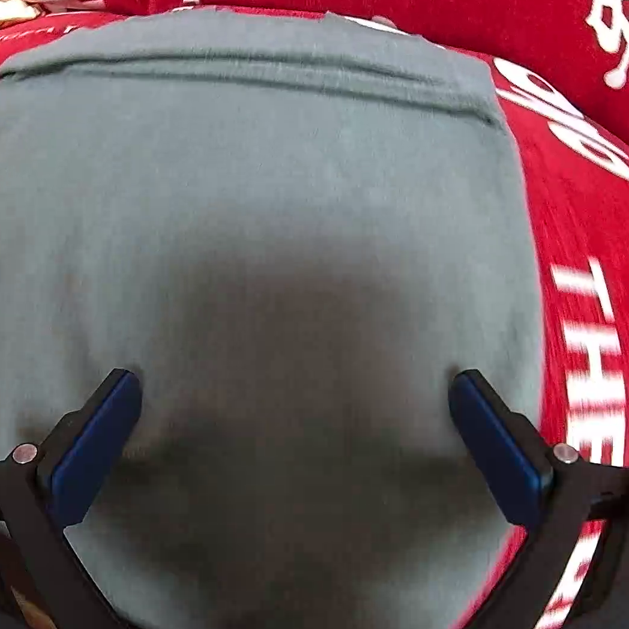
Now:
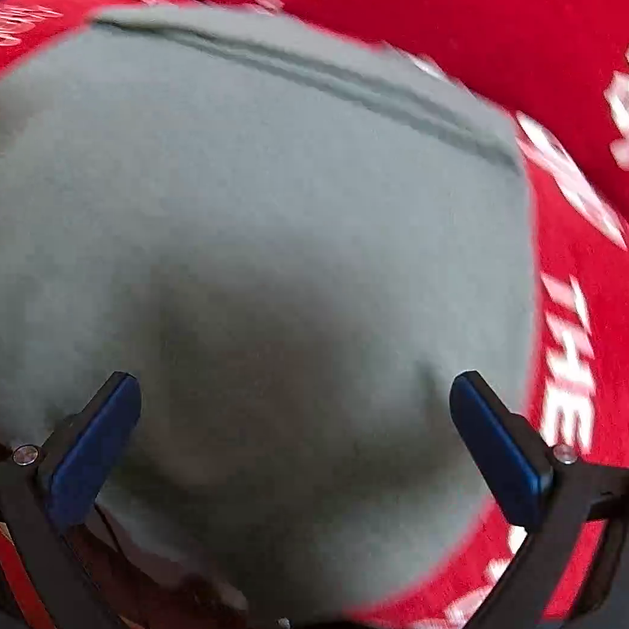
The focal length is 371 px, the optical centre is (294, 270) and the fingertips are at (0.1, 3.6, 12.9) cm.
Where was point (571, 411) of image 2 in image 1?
[599, 403]
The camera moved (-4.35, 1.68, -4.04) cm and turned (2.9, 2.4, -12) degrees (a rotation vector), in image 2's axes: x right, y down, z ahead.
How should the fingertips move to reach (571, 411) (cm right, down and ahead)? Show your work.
In image 1: (599, 403)
Lens distortion: too large to triangulate
Depth by eye: about 14.1 cm
Right of the camera: about 14.3 cm
Down from the camera: about 7.3 cm
From the fingertips = (right, down, depth) - fingertips = (14.3, 7.3, 14.1) - (0.1, 3.6, 12.9) = (14.2, 3.7, 1.2) cm
Between the fingers? no
